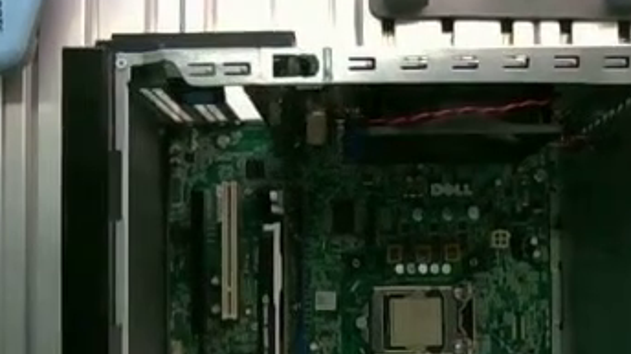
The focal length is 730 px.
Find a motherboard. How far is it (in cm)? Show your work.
Position in the image: (327, 266)
Opposite edges: (170, 315), (555, 318)
Span in pixels = √((555 − 170)² + (318 − 315)²) = 385 px
Physical span ≈ 24.5 cm
Distance from the camera = focal length × physical span / span in pixels = 730 × 24.5 / 385 = 46.5 cm
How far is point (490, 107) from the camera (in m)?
0.324
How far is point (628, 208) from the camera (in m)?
0.353
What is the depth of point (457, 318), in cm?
45.7
